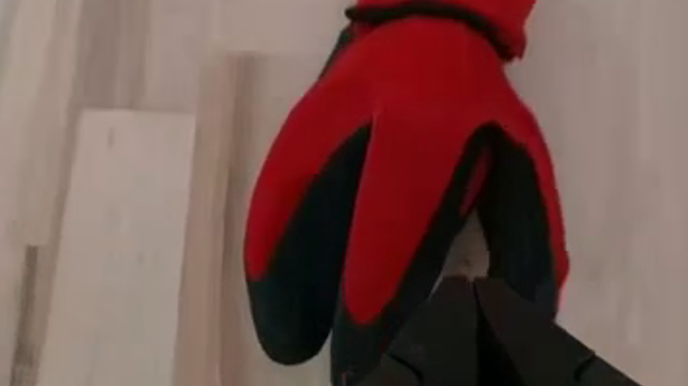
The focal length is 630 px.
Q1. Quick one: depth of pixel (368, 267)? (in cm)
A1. It's 16.2cm away.

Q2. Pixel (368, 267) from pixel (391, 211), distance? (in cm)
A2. Looks like 1.6cm.

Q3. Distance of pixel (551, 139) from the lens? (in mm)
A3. Approximately 236mm.

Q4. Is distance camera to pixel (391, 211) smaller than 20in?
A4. Yes

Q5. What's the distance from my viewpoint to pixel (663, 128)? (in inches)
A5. It's 9.3in away.

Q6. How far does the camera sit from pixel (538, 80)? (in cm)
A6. Depth: 24.1cm.

